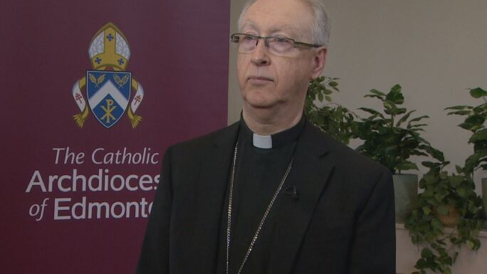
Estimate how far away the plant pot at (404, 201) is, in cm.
423.4
